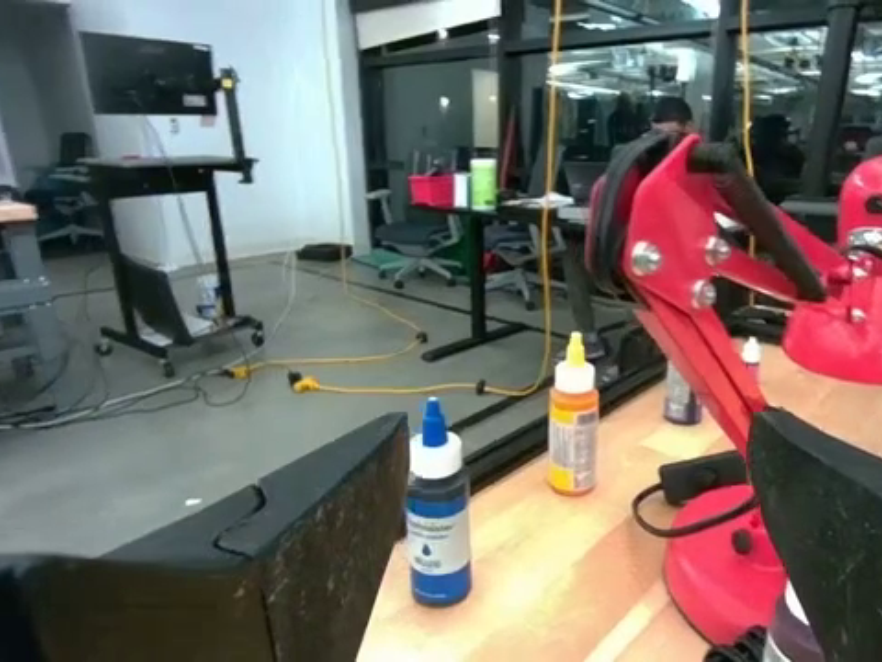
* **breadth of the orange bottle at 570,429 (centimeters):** 3.6
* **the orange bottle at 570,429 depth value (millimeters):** 425
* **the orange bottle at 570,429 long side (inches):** 4.7
